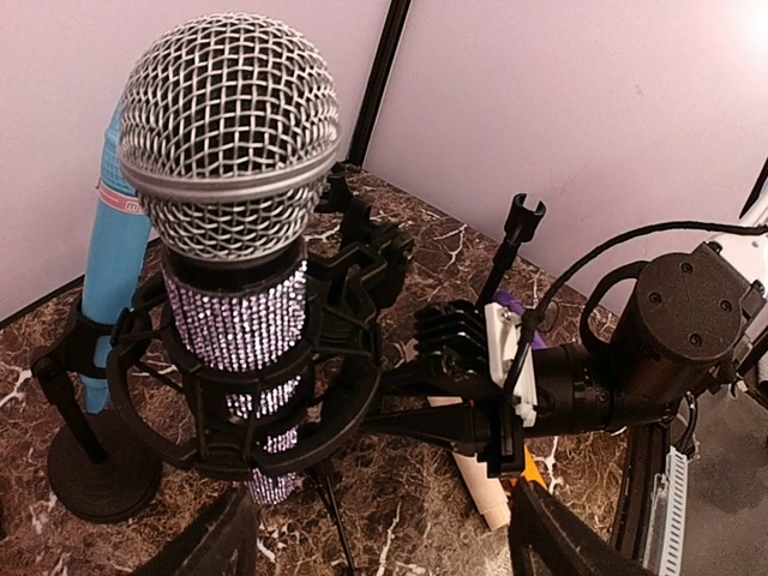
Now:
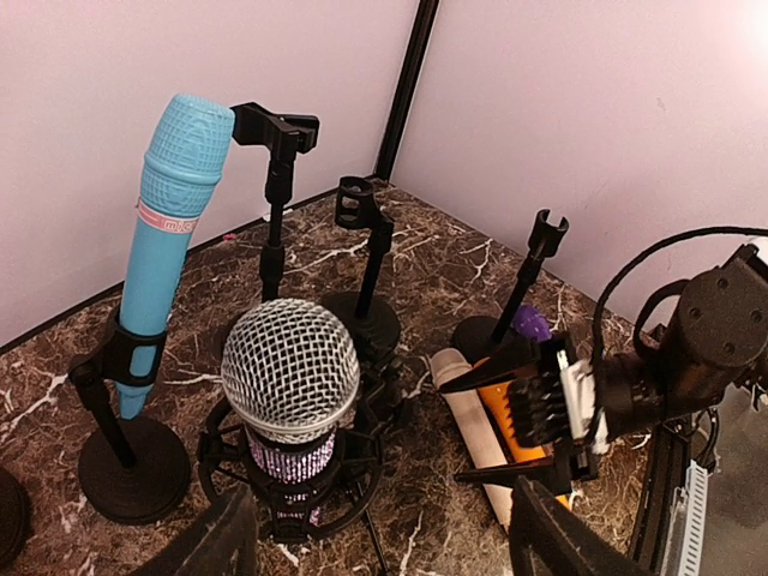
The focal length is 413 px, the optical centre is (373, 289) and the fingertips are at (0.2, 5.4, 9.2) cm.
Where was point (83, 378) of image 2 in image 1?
[45, 371]
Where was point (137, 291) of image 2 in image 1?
[98, 278]
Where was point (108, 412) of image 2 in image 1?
[74, 406]
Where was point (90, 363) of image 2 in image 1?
[52, 354]
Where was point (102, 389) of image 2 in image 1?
[66, 382]
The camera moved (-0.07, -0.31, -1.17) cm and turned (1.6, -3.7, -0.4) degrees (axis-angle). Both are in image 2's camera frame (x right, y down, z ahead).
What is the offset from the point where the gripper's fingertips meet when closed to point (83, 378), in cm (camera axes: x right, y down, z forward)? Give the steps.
Same point in image 1: (45, 371)
Lens distortion: too large to triangulate
Depth by eye: about 21.7 cm
Right of the camera: about -18.8 cm
Down from the camera: about 5.8 cm
From the fingertips = (right, down, depth) - fingertips = (-18.8, 5.8, 21.7) - (0.2, 5.4, 9.2) = (-19.0, 0.4, 12.5) cm
Between the fingers? no
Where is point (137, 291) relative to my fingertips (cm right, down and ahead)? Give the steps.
Same point in image 1: (98, 278)
Lens distortion: too large to triangulate
Depth by eye: about 21.6 cm
Right of the camera: about -13.9 cm
Down from the camera: about 0.1 cm
From the fingertips = (right, down, depth) - fingertips = (-13.9, 0.1, 21.6) - (0.2, 5.4, 9.2) = (-14.1, -5.3, 12.4) cm
Between the fingers? no
